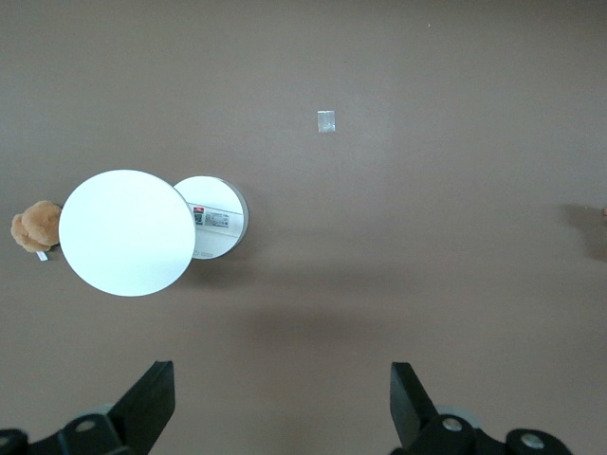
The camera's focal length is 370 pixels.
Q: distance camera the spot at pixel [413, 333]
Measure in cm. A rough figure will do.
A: 56 cm
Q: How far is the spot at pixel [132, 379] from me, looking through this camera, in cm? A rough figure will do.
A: 58 cm
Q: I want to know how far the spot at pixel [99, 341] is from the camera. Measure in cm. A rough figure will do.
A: 57 cm
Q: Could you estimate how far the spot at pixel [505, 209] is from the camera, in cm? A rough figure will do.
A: 54 cm
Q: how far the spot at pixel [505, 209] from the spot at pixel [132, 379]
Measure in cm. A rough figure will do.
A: 63 cm
